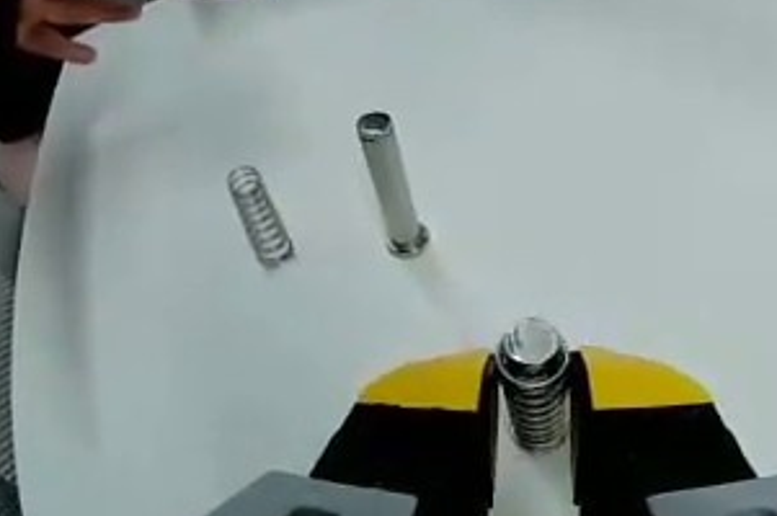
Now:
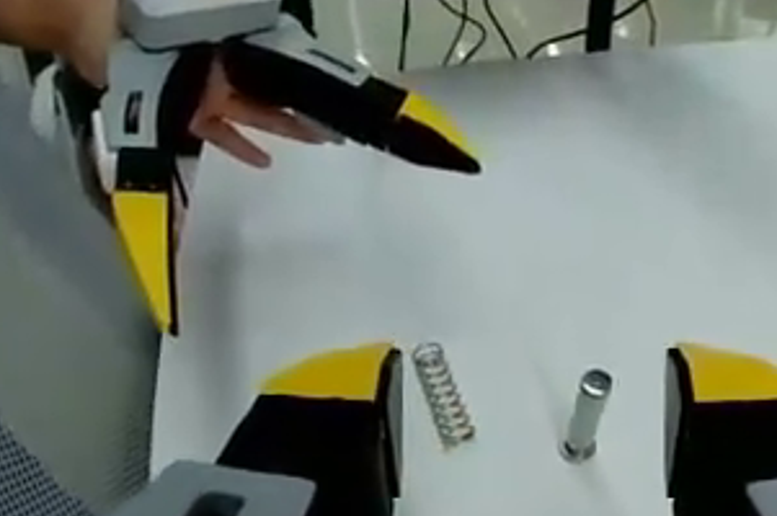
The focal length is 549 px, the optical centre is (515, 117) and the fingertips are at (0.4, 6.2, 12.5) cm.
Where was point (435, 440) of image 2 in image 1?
[254, 265]
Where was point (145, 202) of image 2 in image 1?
out of view
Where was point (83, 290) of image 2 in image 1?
out of view
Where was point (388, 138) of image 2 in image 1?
out of view
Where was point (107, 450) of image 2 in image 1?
out of view
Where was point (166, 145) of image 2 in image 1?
out of view
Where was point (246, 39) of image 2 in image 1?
out of view
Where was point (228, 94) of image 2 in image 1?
out of view
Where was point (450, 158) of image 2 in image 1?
out of view
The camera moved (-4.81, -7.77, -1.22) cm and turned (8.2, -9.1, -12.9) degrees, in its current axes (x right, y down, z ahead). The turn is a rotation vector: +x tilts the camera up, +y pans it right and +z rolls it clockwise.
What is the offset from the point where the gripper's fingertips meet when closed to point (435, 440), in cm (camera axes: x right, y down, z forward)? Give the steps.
Same point in image 1: (254, 265)
Lens distortion: too large to triangulate
Depth by eye ≈ 21.1 cm
Right of the camera ≈ -3.5 cm
Down from the camera ≈ 14.4 cm
Offset = (right, down, depth) − fingertips = (-3.5, 14.4, 21.1) − (0.4, 6.2, 12.5) = (-3.9, 8.2, 8.6) cm
Is that point where the fingertips would close? no
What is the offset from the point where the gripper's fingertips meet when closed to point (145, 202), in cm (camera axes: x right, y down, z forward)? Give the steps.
Same point in image 1: out of view, so can't triangulate
Depth by eye ≈ 15.7 cm
Right of the camera ≈ -12.8 cm
Down from the camera ≈ 3.0 cm
Offset = (right, down, depth) − fingertips = (-12.8, 3.0, 15.7) − (0.4, 6.2, 12.5) = (-13.2, -3.2, 3.2) cm
Is that point where the fingertips would close? no
